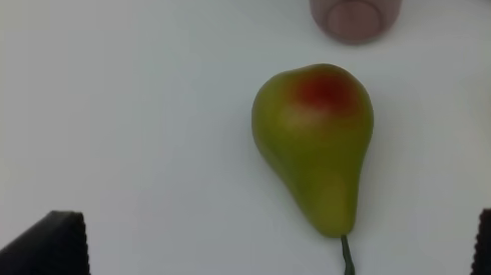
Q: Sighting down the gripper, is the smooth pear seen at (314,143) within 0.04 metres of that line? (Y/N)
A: N
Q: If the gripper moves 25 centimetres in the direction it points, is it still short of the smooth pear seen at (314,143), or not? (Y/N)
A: N
